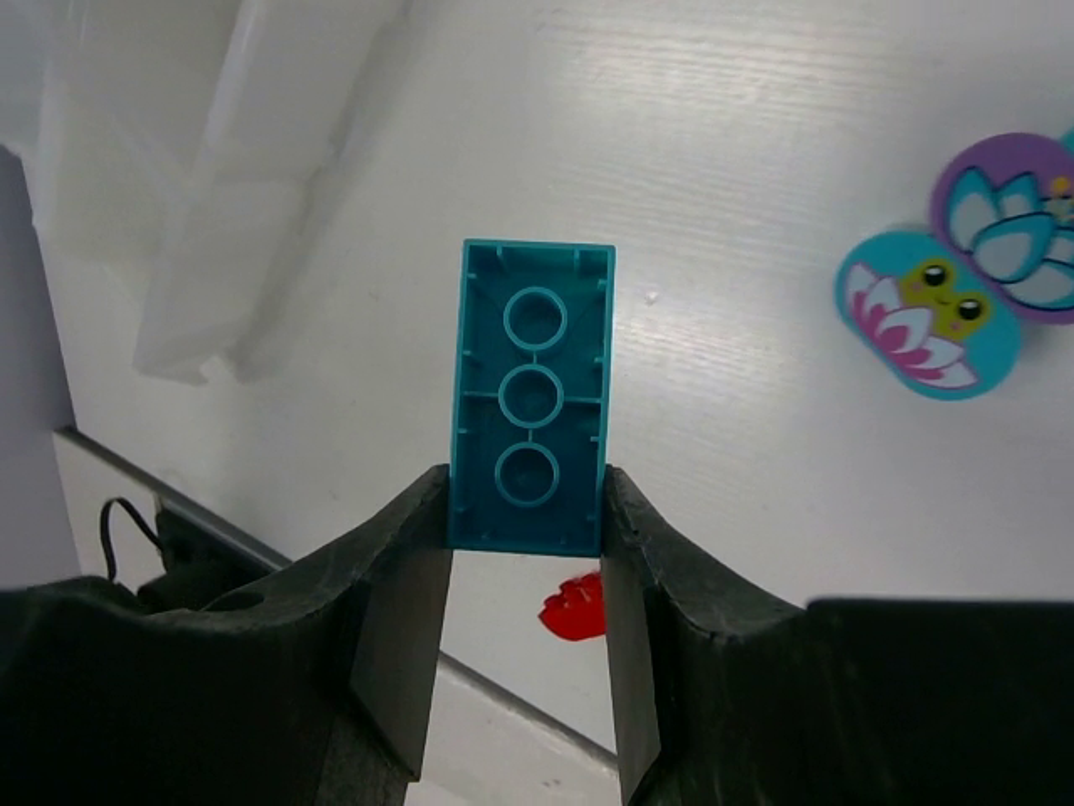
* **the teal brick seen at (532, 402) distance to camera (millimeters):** 133
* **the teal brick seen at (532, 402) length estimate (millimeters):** 62
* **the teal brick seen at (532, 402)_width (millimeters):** 30
